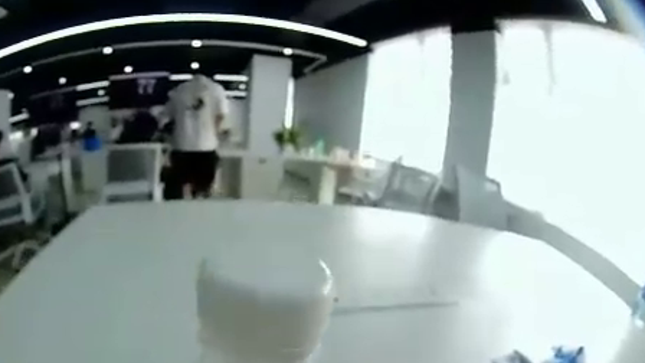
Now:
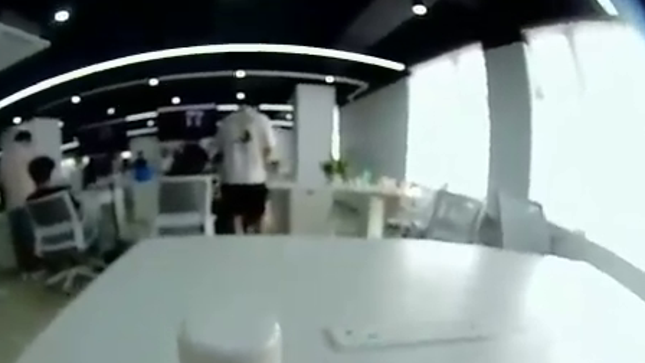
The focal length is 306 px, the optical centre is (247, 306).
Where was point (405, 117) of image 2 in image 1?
[362, 91]
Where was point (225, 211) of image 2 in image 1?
[174, 179]
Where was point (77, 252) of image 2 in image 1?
[24, 226]
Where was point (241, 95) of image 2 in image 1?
[195, 65]
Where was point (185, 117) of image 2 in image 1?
[136, 85]
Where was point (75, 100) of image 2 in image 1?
[27, 70]
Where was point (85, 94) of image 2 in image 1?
[38, 63]
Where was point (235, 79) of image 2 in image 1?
[191, 49]
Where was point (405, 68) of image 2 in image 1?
[367, 44]
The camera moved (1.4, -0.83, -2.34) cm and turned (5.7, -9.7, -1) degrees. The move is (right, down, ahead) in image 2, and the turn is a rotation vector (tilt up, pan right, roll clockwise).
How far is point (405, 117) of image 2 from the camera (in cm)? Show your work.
Match in image 1: (362, 91)
Lens distortion: too large to triangulate
Depth by eye ≈ 346.1 cm
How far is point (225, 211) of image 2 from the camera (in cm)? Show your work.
Match in image 1: (174, 179)
Lens distortion: too large to triangulate
Depth by eye ≈ 252.4 cm
